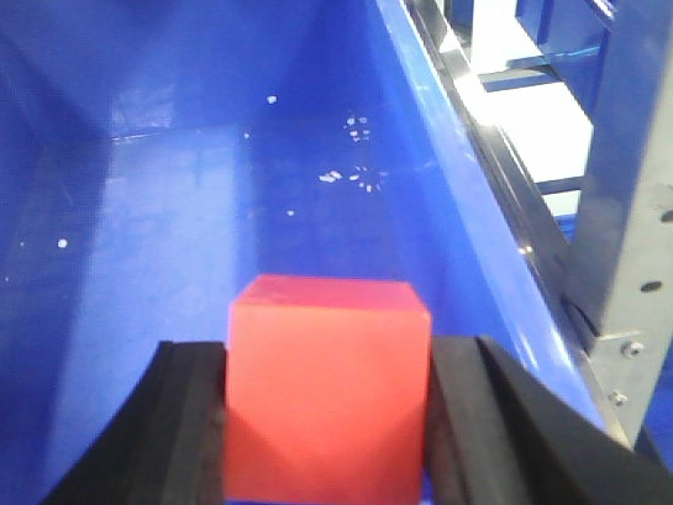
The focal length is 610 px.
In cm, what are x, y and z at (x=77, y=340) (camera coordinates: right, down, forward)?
(-18.3, 6.2, 43.6)

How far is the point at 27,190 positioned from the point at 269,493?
517 mm

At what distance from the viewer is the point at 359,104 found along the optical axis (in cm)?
58.0

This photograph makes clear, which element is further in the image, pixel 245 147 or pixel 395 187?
pixel 245 147

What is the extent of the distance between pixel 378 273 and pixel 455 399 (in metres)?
0.367

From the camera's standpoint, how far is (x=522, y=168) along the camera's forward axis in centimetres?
54.1

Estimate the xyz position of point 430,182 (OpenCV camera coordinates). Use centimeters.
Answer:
(4.9, -3.7, 31.9)

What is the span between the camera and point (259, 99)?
22.84 inches

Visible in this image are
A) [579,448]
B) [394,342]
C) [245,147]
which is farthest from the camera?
[245,147]

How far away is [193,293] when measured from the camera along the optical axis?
45.9 centimetres

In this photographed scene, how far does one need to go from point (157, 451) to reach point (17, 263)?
18.33 inches

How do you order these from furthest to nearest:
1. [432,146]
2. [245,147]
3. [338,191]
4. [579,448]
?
[245,147], [338,191], [432,146], [579,448]

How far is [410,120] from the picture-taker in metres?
0.349

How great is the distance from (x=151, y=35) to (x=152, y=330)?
26.1 cm

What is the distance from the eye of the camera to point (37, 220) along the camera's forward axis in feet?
1.701

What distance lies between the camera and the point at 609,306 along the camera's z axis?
1.177ft

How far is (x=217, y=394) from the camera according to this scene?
0.328 feet

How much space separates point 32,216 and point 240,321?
1.602 ft

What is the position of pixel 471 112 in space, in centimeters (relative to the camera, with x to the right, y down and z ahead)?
(13.5, -14.1, 61.4)

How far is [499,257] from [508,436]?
0.166 meters

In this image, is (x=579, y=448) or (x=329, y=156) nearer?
(x=579, y=448)

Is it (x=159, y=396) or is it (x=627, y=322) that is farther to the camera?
(x=627, y=322)

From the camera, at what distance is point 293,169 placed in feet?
1.796
